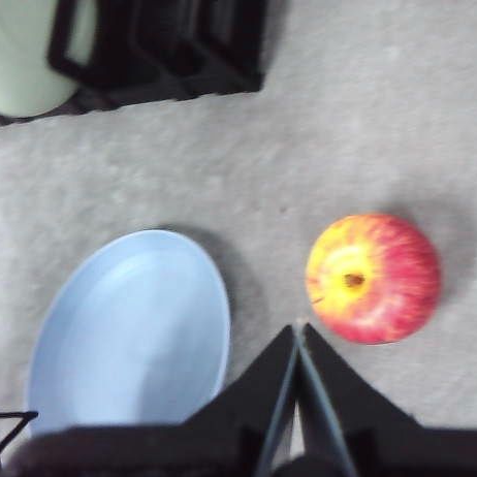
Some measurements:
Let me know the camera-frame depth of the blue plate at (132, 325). 40.5cm.
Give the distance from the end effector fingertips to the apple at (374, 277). 11.2cm.
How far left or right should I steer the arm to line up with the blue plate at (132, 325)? Left 14.5cm.
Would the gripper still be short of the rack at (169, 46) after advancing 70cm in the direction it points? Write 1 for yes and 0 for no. 0
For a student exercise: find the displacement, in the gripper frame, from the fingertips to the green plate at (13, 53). Left 22.1cm, up 8.1cm, forward 27.6cm.
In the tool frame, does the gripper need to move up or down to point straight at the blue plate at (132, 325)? Down.
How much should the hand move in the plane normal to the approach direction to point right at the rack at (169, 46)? Left 10.5cm, up 8.6cm.
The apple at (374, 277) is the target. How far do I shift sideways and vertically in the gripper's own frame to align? Right 3.8cm, down 2.8cm.
